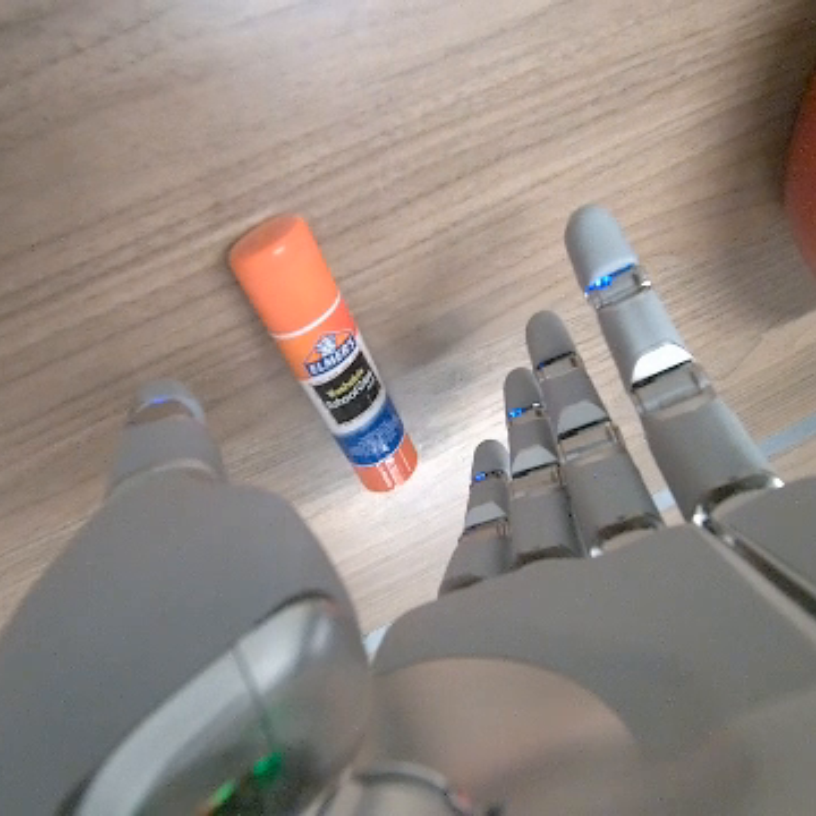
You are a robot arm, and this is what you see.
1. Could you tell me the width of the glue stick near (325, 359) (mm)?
26 mm.
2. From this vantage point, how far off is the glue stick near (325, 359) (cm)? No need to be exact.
17 cm.
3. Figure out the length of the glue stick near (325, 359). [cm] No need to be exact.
11 cm.
